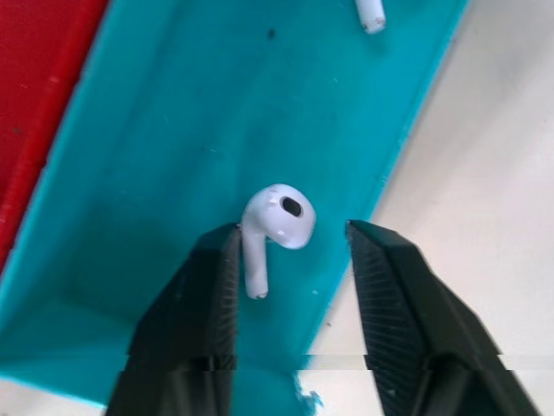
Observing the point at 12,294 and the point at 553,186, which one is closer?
the point at 12,294

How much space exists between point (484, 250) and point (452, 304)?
88mm

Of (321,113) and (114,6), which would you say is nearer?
(114,6)

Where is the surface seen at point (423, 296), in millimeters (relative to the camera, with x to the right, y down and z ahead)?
(26, 16, 67)

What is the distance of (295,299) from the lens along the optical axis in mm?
122

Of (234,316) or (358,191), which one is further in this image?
(358,191)

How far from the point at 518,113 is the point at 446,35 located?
43 millimetres

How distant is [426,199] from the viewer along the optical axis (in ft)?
0.441

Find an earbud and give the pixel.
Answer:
(273, 224)

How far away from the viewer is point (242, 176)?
4.57 inches

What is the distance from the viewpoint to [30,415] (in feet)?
0.386

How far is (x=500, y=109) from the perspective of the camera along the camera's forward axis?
0.439ft

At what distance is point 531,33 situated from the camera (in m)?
0.130

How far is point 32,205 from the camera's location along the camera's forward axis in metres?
0.074

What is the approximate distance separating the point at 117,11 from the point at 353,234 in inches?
2.84

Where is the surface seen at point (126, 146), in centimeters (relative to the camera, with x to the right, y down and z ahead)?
(-4.3, -1.8, 10.7)

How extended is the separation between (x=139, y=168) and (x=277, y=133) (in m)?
0.043

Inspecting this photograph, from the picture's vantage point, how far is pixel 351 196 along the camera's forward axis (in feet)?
0.403
